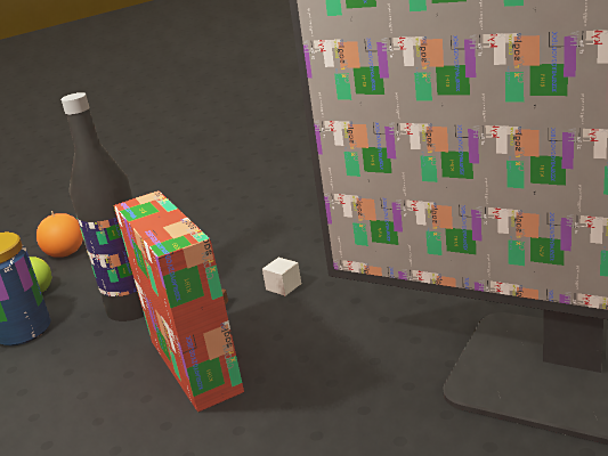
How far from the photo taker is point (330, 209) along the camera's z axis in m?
0.82

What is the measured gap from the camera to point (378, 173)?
0.77m

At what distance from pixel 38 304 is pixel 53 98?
4.383 feet

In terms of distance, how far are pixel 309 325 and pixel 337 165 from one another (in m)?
0.23

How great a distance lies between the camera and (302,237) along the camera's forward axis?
1.14 m

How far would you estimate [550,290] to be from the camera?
0.73m

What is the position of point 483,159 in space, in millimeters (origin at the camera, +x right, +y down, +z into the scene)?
(165, -64, 706)

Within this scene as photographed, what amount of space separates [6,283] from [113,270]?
13.5cm

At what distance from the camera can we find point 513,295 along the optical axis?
29.84 inches

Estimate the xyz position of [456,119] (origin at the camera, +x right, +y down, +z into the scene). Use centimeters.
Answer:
(14.0, -10.0, 70.0)

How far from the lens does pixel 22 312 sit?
0.95 meters

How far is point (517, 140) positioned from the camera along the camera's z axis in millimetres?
682

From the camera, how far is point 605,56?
61.6cm

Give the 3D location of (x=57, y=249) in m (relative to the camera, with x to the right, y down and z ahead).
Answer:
(-0.389, 0.033, 1.159)

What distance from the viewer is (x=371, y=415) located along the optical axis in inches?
30.01
